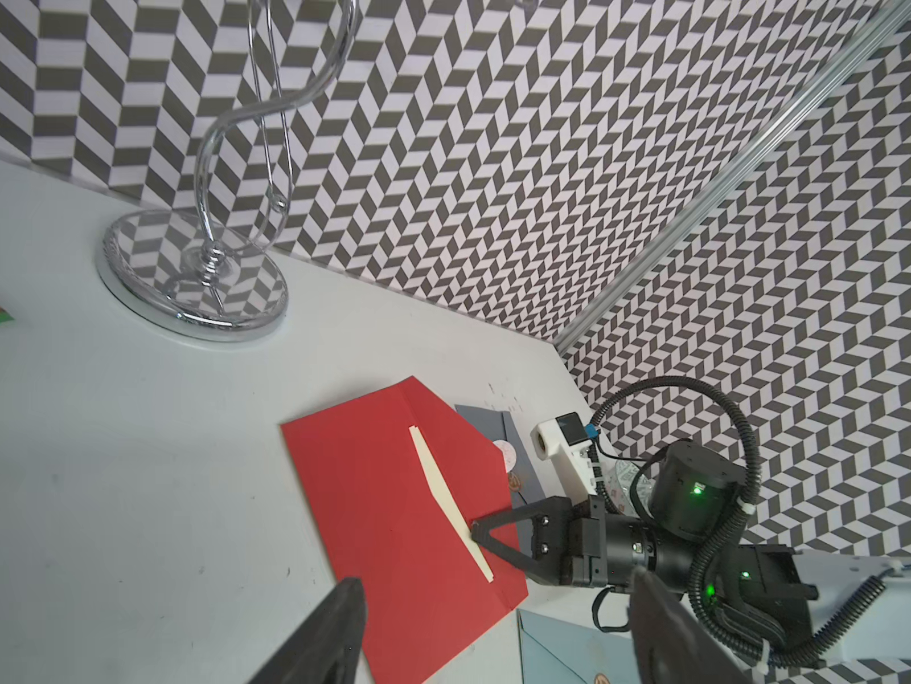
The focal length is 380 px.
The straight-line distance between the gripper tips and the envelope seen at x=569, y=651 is 39 cm.
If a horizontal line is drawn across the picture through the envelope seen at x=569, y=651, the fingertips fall above it.
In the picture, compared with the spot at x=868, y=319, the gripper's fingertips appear lower.
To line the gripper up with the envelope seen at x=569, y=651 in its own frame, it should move 9 cm right and 34 cm down.
